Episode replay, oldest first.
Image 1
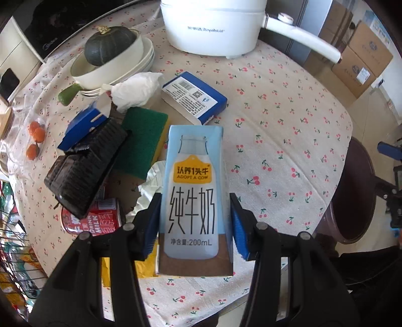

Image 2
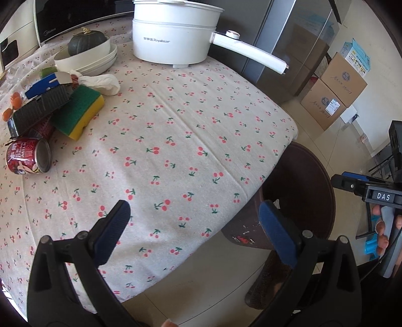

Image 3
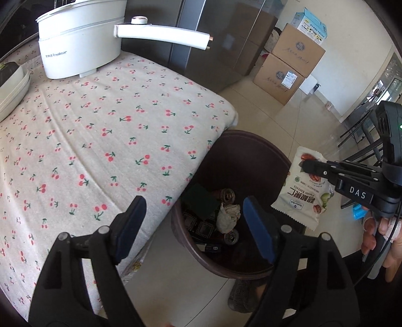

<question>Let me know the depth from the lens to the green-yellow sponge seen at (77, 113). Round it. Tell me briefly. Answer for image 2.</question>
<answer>The depth is 18 cm.</answer>
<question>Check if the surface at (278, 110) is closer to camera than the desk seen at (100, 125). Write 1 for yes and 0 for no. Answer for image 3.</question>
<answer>0</answer>
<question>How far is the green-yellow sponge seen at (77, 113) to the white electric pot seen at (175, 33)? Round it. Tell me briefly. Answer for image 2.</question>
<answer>About 25 cm, straight-line.</answer>
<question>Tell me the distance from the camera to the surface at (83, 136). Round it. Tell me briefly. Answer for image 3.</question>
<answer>Around 17 cm.</answer>
